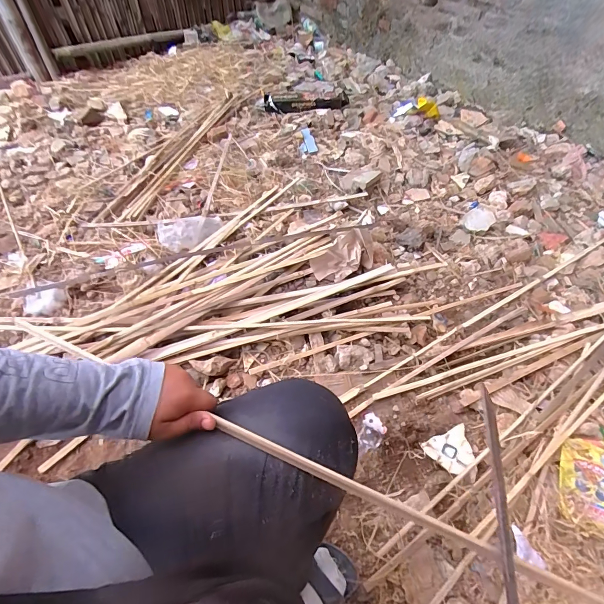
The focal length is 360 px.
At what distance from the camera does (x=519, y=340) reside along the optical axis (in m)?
0.956

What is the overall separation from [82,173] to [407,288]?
1.211 metres

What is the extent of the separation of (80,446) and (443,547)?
74.1cm

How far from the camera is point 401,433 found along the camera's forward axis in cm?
80.4

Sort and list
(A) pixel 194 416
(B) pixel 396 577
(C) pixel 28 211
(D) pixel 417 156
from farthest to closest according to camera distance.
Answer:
1. (D) pixel 417 156
2. (C) pixel 28 211
3. (B) pixel 396 577
4. (A) pixel 194 416

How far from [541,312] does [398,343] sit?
42.5 centimetres

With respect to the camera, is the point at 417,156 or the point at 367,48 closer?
the point at 417,156

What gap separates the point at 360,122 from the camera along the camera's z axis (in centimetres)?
160.9

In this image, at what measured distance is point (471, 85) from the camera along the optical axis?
5.677 feet

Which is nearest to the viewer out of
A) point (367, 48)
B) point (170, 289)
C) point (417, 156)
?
point (170, 289)

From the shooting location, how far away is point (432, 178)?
4.541 ft

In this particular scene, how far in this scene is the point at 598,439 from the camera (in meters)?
0.765

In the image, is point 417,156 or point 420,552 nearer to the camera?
point 420,552

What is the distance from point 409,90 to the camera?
1.801m

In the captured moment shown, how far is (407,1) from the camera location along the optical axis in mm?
1807

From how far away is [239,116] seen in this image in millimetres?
1678

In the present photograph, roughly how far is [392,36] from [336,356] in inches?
75.14

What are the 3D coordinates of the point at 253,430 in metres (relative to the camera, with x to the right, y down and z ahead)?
(-0.057, 0.152, 0.431)

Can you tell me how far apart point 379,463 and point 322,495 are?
1.312 ft

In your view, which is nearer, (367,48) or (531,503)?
(531,503)

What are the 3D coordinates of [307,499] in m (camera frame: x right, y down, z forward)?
(0.006, 0.223, 0.409)

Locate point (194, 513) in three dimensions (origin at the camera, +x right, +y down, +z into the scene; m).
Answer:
(-0.113, 0.222, 0.382)

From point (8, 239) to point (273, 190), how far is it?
83.4 centimetres
